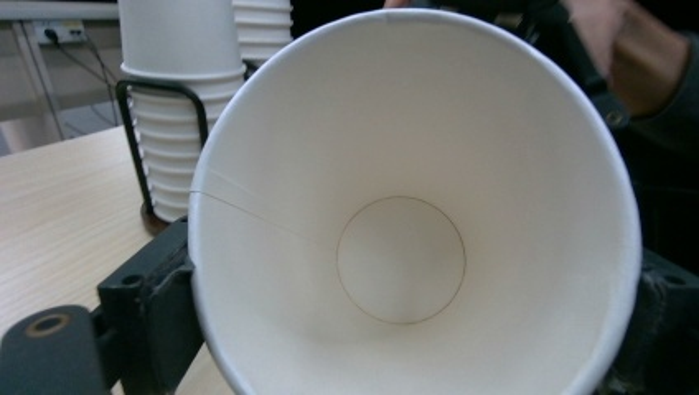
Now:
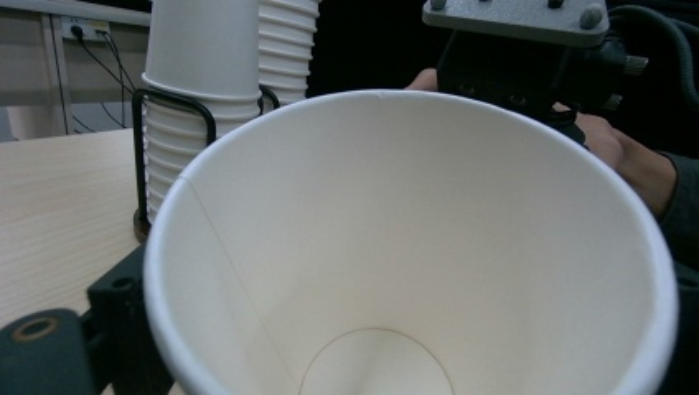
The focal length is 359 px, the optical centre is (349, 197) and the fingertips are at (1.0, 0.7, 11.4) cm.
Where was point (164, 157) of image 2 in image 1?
[158, 147]
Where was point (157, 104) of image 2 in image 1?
[142, 94]
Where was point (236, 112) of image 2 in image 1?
[223, 90]
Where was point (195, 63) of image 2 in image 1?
[172, 45]
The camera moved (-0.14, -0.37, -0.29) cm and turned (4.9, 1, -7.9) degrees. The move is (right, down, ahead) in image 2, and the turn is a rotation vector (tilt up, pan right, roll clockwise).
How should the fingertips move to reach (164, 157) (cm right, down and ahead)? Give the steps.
Same point in image 1: (158, 147)
Lens distortion: small
Without the rotation = (158, 147) rotated by (-4.9, -1, 7.9) degrees = (159, 152)
Shift in x = 159 - 164 = -5 px, too small to triangulate
Estimated depth ≈ 26.7 cm
Right of the camera ≈ -13.9 cm
Down from the camera ≈ -3.1 cm
From the fingertips = (right, down, depth) - fingertips = (-13.9, -3.1, 26.7) - (1.0, 0.7, 11.4) = (-14.9, -3.8, 15.3) cm
Is that point where the fingertips would close? no
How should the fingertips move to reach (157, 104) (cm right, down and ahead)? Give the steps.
Same point in image 1: (142, 94)
Lens distortion: small
Without the rotation = (142, 94) rotated by (-4.9, -1, 7.9) degrees = (153, 98)
Shift in y = 98 - 104 = -6 px, too small to triangulate
Estimated depth ≈ 25.4 cm
Right of the camera ≈ -13.7 cm
Down from the camera ≈ -6.7 cm
From the fingertips = (right, down, depth) - fingertips = (-13.7, -6.7, 25.4) - (1.0, 0.7, 11.4) = (-14.7, -7.4, 14.0) cm
Is that point where the fingertips would close? no
